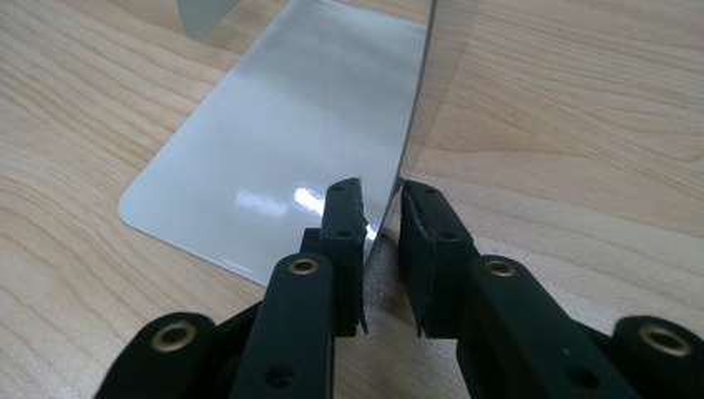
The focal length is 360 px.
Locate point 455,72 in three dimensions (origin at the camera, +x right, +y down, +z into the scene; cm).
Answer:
(4.4, -5.4, 15.3)

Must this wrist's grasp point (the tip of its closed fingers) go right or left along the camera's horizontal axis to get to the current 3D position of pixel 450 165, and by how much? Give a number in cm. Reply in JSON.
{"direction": "right", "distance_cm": 2.7}

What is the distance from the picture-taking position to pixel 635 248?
0.11m

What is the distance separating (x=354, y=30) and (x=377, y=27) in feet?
0.04

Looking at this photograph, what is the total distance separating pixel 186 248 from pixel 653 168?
0.16 metres

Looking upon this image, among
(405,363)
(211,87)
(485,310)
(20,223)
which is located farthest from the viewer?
(211,87)

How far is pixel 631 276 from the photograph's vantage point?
10.8 cm

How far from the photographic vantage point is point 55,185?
0.406ft

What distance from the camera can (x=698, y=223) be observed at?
0.386 ft

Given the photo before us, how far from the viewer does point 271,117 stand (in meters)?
0.14

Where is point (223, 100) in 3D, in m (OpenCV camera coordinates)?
(-0.051, -0.039, 0.144)

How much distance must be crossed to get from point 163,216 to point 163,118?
44mm

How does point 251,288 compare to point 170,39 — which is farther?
point 170,39

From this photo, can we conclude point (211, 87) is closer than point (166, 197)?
No

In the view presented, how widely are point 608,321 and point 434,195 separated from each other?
64 millimetres

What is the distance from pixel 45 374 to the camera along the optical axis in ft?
0.31

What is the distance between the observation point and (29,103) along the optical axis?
14.3 centimetres

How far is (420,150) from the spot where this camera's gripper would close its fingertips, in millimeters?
35

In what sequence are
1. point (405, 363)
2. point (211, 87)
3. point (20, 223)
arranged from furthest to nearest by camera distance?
1. point (211, 87)
2. point (20, 223)
3. point (405, 363)

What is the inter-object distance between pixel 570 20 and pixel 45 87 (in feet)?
0.78

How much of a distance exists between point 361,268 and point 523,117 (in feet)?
0.34

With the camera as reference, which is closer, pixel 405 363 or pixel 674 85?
pixel 405 363

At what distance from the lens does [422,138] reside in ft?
0.44

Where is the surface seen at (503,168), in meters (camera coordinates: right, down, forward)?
(0.054, -0.011, 0.128)

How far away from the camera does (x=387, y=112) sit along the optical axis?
0.14 metres

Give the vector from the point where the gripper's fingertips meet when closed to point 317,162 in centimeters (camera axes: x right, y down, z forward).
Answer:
(-2.1, -2.0, 1.7)

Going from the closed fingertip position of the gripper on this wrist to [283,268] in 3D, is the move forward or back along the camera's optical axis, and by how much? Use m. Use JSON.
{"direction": "back", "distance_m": 0.044}
